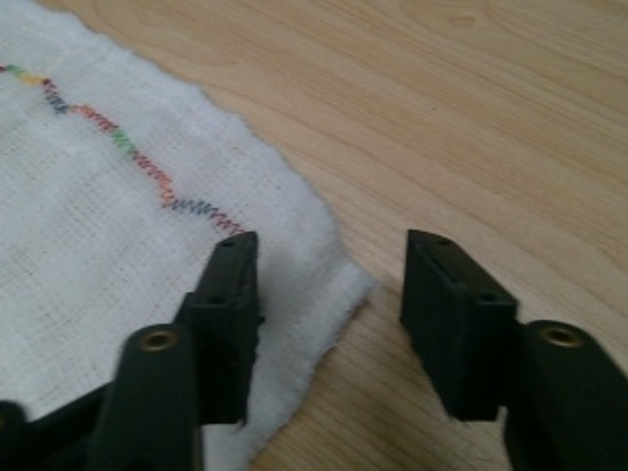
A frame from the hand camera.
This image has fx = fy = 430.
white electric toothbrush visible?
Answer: No
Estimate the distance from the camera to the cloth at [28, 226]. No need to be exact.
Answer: The camera's distance to the cloth at [28, 226] comes out to 12 cm.
